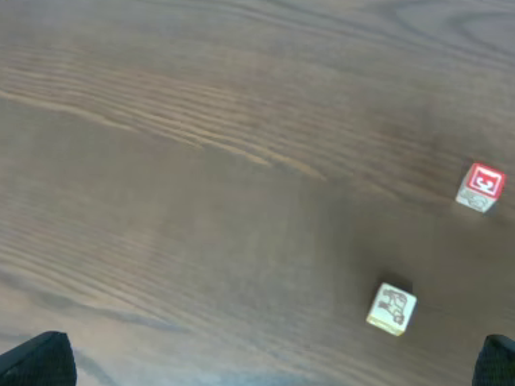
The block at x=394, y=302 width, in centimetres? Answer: 3.1cm
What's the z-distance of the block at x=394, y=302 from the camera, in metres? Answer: 0.362m
